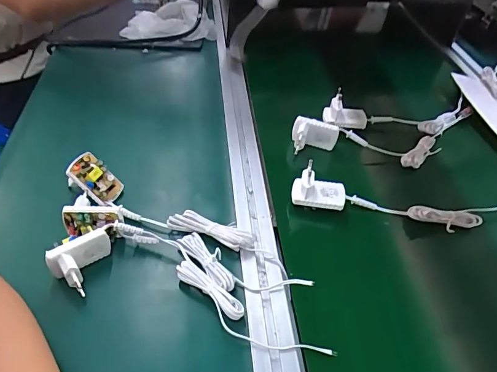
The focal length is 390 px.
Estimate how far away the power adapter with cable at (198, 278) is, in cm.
37.3
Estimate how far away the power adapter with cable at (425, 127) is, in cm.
57.3
